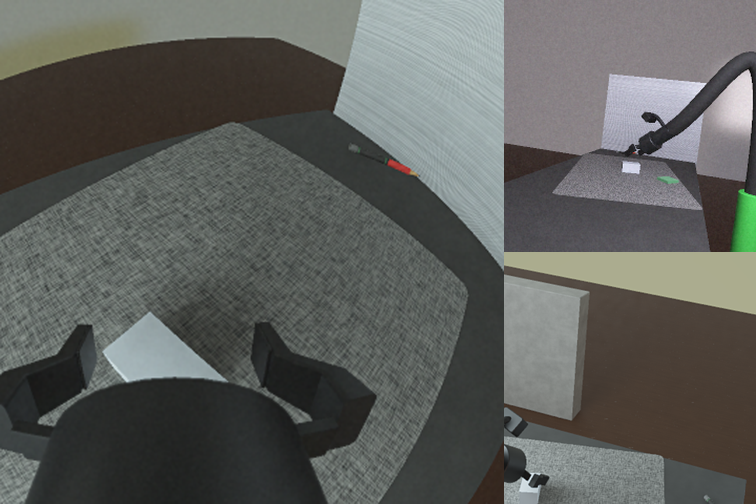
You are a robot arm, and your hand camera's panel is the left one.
How far away does point (320, 347) sit from the point where this was shot?
Answer:
226 millimeters or so.
Which is more close to camera, the block located at (156, 355) or point (425, 206)?
Answer:
The block located at (156, 355) is nearer.
The pen located at (382, 160) — depth?
Answer:
I'd say 427 millimeters.
Tell me: point (238, 140) or point (135, 117), which is nearer the camera?
Answer:
Point (238, 140) is nearer the lens.
Identify the one closer to the camera: point (178, 210) or point (407, 213).
Answer:
I'd say point (178, 210).
